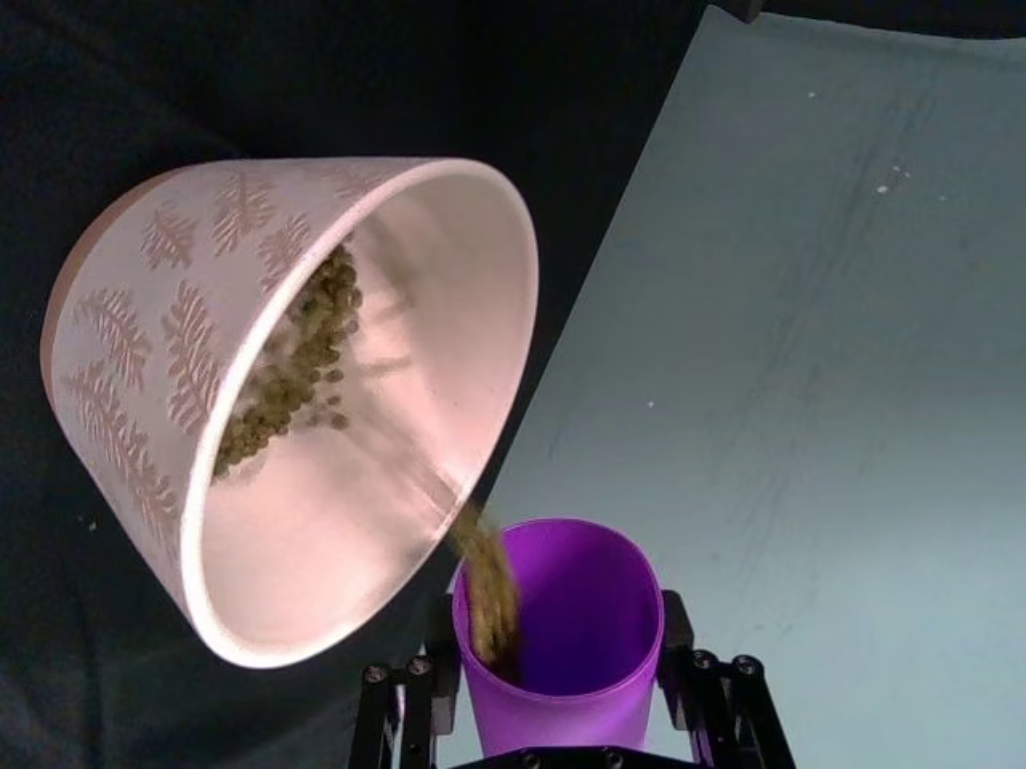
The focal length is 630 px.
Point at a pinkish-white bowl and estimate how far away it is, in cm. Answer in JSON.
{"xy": [151, 377], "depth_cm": 11.1}
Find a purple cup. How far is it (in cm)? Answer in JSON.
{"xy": [561, 633], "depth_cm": 17.0}
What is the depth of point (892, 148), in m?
0.684
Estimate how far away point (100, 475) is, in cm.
13.3
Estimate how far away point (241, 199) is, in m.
0.124
